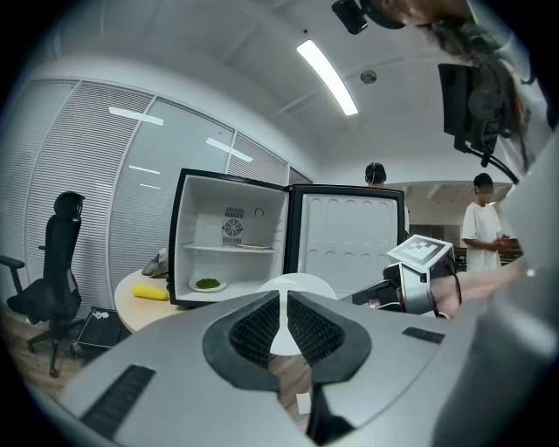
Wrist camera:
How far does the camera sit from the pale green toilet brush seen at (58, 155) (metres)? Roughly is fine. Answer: The camera can't see the pale green toilet brush from here.
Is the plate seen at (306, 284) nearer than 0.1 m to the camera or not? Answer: No.
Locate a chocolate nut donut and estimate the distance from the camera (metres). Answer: This image doesn't seem to have a chocolate nut donut in it.
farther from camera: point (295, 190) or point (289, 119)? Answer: Point (289, 119).
